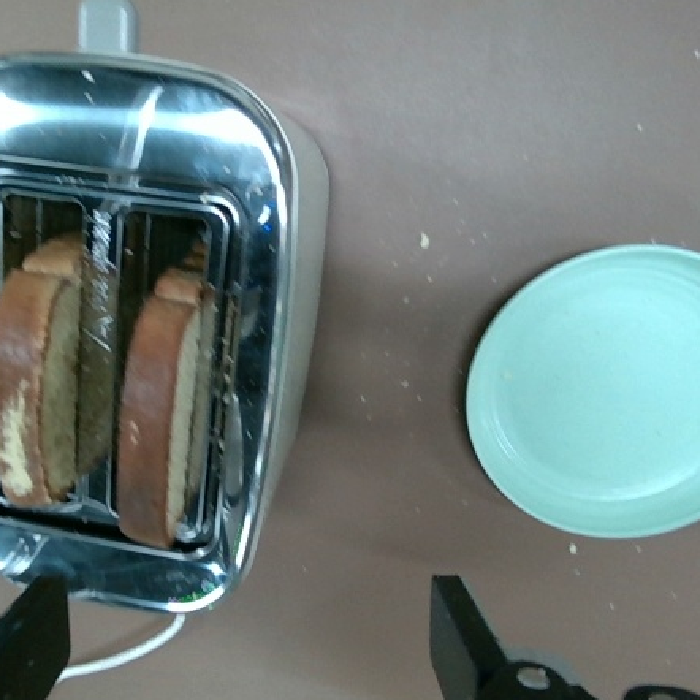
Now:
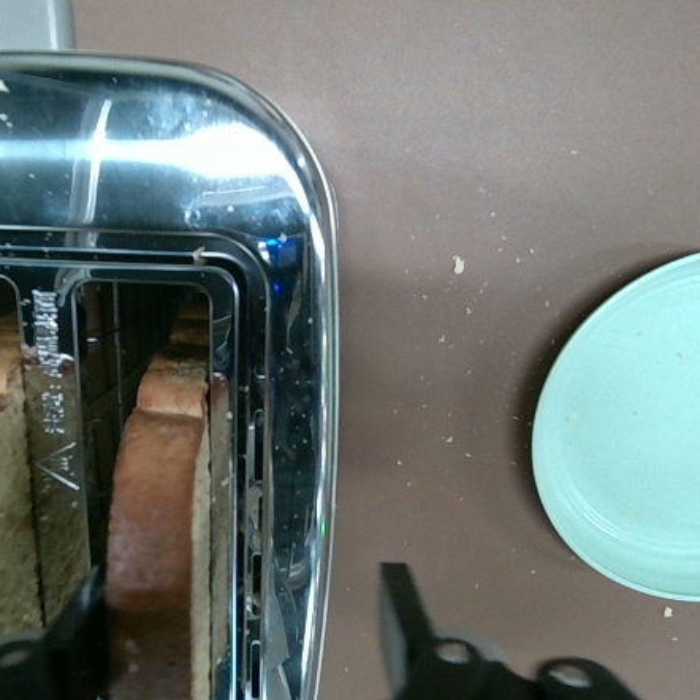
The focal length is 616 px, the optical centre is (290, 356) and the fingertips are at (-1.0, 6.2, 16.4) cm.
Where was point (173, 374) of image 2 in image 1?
[180, 277]
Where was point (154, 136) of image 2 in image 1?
[183, 118]
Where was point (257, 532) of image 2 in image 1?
[226, 392]
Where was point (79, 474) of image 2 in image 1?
[111, 344]
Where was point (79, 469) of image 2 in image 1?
[112, 341]
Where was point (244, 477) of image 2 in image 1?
[221, 357]
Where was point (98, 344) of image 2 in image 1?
[133, 257]
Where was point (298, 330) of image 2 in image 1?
[264, 255]
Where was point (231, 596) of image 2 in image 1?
[205, 442]
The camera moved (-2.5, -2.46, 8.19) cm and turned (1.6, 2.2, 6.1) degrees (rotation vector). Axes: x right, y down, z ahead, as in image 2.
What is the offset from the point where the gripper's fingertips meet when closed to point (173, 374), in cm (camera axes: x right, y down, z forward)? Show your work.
Same point in image 1: (180, 277)
Lens distortion: small
Without the rotation = (180, 277) rotated by (-1.6, -2.2, -6.1) degrees = (149, 307)
Parallax in y = 307 - 374 = -67 px
Pixels from centre = 307 - 356 = -49 px
Depth = (focal length * move down - pixels from centre * move ahead) / parallax = (616 * (-2.46) - (-49) * 8.19) / (-67) = (-1515.36 - (-401.31)) / (-67) = -1114.05 / (-67) = 16.6 cm
Right of the camera = (x - centre x) * depth / focal length = (173 - 290) * 16.6 / 616 = -3.2 cm
Down from the camera = (y - centre y) * depth / focal length = (374 - 356) * 16.6 / 616 = 0.5 cm
From the fingertips = (right, down, depth) - fingertips = (-3.2, 0.5, 16.6) - (-1.0, 6.2, 16.4) = (-2.2, -5.7, 0.2) cm
If I closed now, would that point be between the fingertips? no
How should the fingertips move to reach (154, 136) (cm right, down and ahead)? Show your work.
Same point in image 1: (183, 118)
Lens distortion: small
Without the rotation = (183, 118) rotated by (-1.6, -2.2, -6.1) degrees = (136, 150)
Parallax in x = 136 - 154 = -18 px
Pixels from centre = 136 - 290 = -154 px
Depth = (focal length * move right - pixels from centre * move ahead) / parallax = (616 * (-2.5) - (-154) * 8.19) / (-18) = (-1540 - (-1261.26)) / (-18) = -278.74 / (-18) = 15.5 cm
Right of the camera = (x - centre x) * depth / focal length = (154 - 290) * 15.5 / 616 = -3.4 cm
Down from the camera = (y - centre y) * depth / focal length = (136 - 356) * 15.5 / 616 = -5.5 cm
From the fingertips = (right, down, depth) - fingertips = (-3.4, -5.5, 15.5) - (-1.0, 6.2, 16.4) = (-2.4, -11.7, -0.9) cm
If I closed now, would that point be between the fingertips? no
